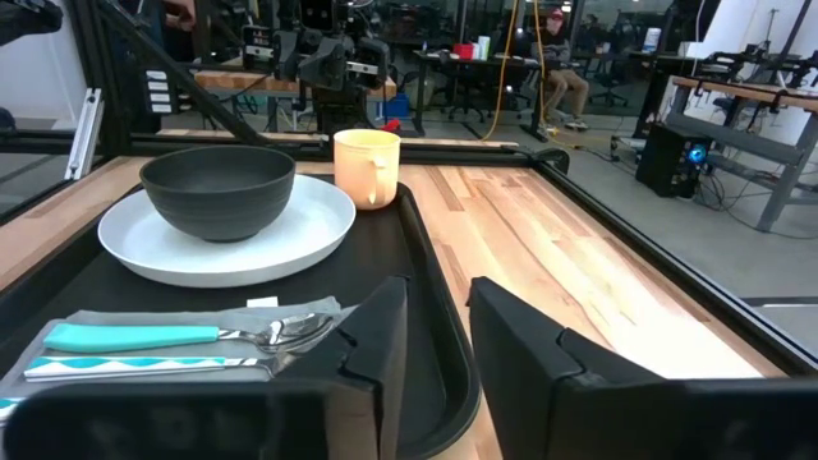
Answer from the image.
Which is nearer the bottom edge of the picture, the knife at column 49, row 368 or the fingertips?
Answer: The knife at column 49, row 368.
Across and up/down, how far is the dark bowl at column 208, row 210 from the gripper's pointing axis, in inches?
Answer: 7.4 in left, then 2.3 in down.
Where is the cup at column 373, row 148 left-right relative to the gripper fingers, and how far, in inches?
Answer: 2.0 in left.
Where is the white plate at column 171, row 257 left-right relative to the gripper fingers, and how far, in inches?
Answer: 9.3 in left.
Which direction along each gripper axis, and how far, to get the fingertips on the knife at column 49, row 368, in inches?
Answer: 9.4 in left, then 4.7 in down, then 4.7 in forward.
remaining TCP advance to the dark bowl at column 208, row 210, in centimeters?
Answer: 25.8 cm.
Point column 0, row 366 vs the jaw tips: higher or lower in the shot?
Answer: Lower.
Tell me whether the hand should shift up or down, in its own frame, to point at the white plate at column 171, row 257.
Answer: Down.
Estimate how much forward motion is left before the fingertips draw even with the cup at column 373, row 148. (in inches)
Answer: 15.8 in.
